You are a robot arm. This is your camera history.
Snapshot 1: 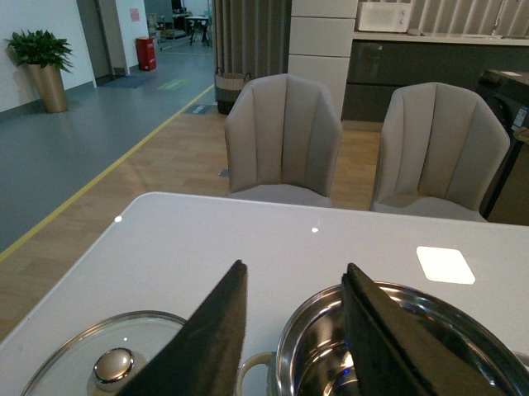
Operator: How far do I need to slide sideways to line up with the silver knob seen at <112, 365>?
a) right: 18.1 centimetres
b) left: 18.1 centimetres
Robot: b
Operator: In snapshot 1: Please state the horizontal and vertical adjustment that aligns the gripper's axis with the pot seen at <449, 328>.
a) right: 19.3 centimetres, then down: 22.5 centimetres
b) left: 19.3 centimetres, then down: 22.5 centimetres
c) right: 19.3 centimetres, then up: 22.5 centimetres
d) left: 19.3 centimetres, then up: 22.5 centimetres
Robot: a
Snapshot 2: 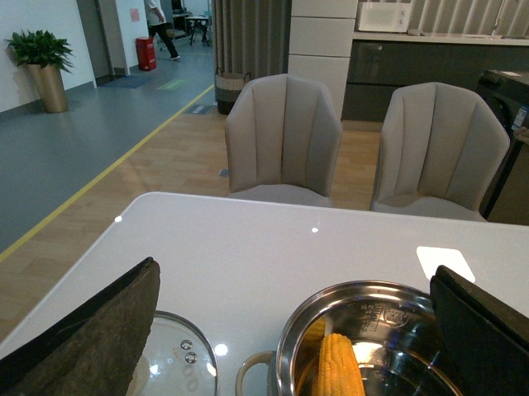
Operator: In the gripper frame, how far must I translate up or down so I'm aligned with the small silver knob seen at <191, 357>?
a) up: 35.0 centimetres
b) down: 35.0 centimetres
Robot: b
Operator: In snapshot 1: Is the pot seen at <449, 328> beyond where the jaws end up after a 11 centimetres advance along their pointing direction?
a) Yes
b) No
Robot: a
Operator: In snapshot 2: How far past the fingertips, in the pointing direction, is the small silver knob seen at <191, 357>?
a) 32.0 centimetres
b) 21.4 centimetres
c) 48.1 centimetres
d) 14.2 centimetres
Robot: b
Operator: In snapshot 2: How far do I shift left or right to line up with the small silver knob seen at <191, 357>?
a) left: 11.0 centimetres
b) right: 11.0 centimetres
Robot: a
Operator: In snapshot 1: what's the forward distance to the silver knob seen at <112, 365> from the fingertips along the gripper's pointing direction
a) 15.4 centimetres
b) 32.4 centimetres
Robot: a
